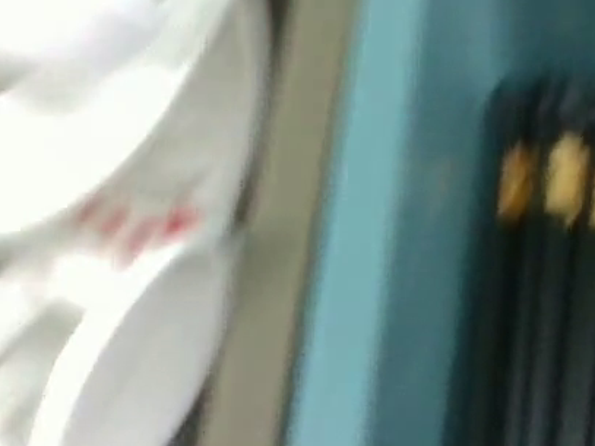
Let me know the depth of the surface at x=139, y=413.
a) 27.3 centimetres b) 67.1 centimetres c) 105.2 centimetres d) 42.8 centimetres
a)
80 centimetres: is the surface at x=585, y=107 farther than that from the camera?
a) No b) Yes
a)
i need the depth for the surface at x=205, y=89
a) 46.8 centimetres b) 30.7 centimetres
b)
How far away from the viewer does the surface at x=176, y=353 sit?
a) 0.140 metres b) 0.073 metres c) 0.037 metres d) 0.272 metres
d)
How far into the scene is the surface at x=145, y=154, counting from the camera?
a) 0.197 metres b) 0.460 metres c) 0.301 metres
c)
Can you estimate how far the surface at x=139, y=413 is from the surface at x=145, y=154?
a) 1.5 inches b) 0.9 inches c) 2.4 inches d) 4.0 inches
c)
